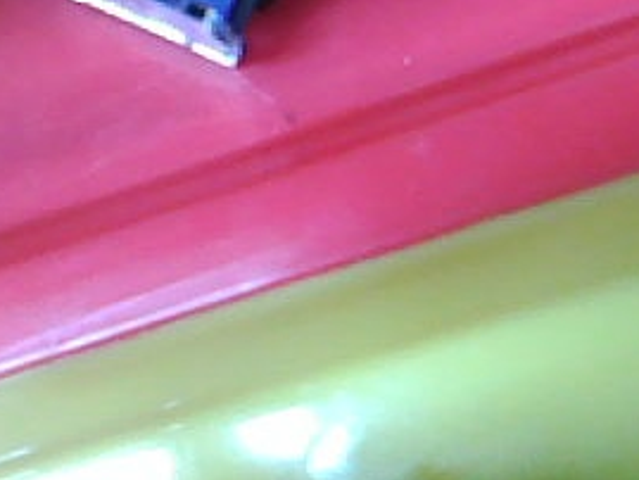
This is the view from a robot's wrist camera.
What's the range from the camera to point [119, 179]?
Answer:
17.6 centimetres
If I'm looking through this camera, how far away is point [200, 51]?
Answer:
17.4 centimetres
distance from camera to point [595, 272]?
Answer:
16.6 centimetres
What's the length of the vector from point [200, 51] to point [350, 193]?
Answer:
4.4 centimetres
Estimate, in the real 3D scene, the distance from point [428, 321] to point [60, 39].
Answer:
7.3 centimetres
